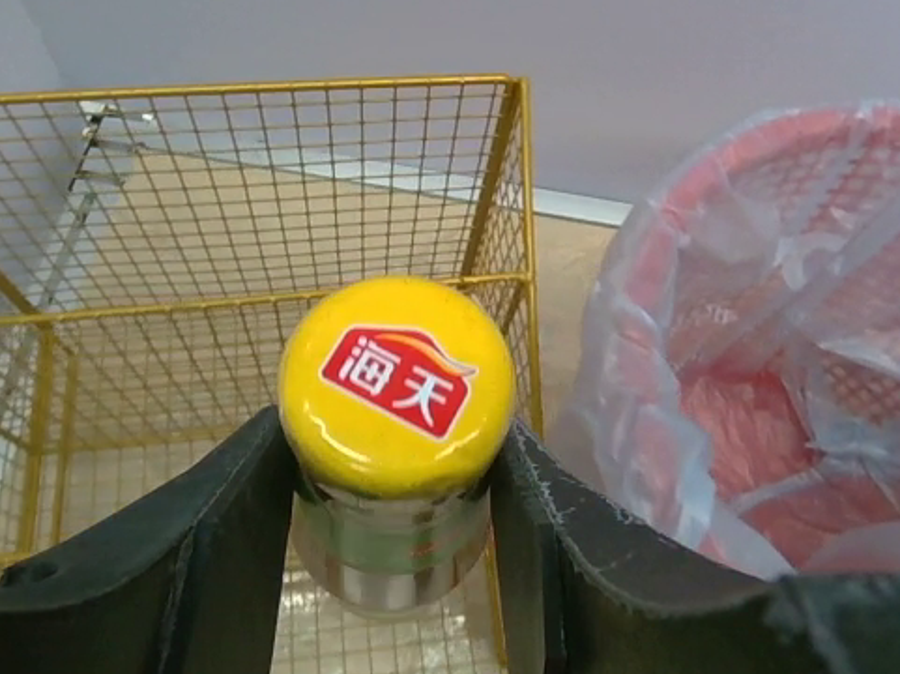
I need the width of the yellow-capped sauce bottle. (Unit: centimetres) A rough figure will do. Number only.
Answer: 3
